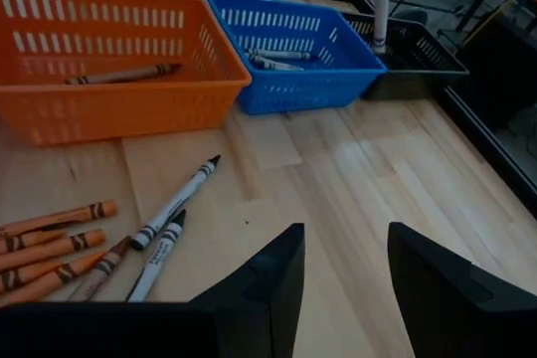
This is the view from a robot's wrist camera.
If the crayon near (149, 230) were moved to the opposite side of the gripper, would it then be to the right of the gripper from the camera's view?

Yes.

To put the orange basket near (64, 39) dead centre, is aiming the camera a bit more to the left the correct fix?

Yes.

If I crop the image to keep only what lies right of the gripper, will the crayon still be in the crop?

No.

